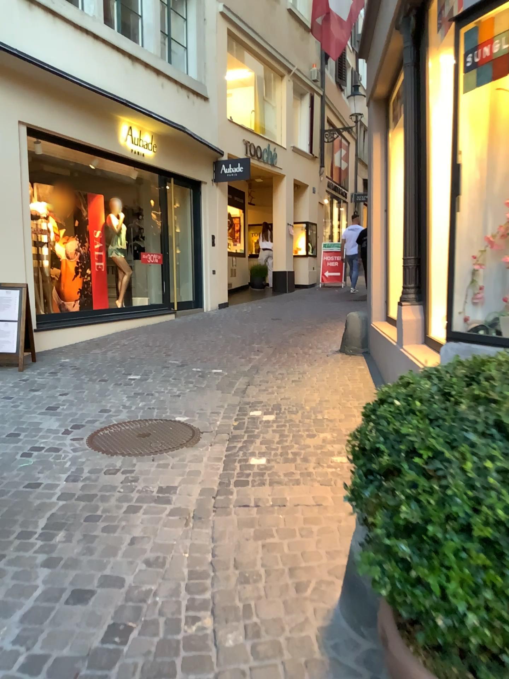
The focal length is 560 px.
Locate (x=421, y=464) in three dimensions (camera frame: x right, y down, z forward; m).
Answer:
(0.26, 0.21, 0.89)

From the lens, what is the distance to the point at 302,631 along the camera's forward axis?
180cm

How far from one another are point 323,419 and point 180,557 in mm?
1899

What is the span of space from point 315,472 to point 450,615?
2.28m

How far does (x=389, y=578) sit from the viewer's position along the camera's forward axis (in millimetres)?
876

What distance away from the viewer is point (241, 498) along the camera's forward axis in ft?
9.13

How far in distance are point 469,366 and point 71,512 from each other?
2092mm

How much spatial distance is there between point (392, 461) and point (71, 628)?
55.5 inches

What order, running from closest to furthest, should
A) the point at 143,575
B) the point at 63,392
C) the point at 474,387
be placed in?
the point at 474,387
the point at 143,575
the point at 63,392

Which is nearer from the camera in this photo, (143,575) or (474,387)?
(474,387)

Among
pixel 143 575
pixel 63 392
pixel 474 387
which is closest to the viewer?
pixel 474 387

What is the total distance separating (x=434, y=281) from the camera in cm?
369

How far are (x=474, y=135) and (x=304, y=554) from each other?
1.66 metres

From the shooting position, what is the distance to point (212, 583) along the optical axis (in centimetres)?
209

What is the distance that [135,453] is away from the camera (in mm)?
3387

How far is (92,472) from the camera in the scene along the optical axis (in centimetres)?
309

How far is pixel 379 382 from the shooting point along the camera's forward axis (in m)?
4.90

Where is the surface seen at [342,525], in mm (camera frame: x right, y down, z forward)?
(388, 847, 2477)

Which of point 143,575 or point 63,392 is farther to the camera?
point 63,392

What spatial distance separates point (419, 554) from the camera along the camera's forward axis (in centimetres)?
84

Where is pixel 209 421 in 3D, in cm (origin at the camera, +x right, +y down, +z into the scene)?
(-31, 63, 400)

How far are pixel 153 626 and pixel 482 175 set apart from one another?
1.80 meters
